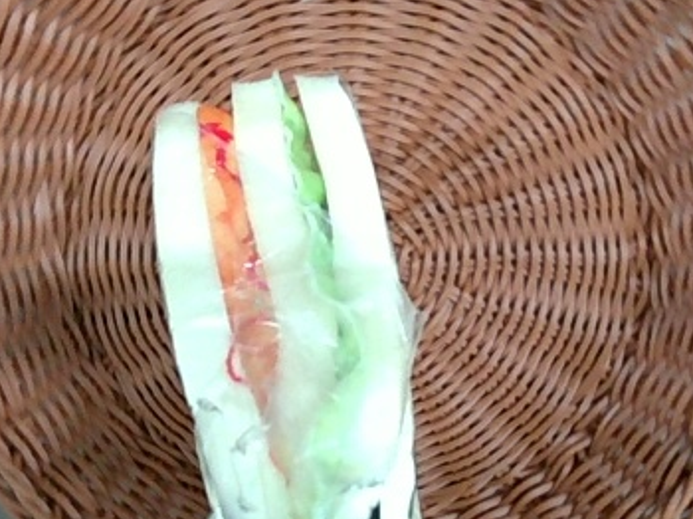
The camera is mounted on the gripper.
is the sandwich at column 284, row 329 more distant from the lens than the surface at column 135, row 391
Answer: No.
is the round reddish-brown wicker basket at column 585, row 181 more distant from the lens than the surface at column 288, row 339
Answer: Yes.
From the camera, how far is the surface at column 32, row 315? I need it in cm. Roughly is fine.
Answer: Approximately 28 cm.
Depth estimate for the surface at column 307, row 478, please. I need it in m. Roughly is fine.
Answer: Approximately 0.14 m.
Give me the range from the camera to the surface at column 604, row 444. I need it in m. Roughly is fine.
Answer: Approximately 0.28 m.
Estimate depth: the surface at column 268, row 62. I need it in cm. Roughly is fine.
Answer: Approximately 28 cm.
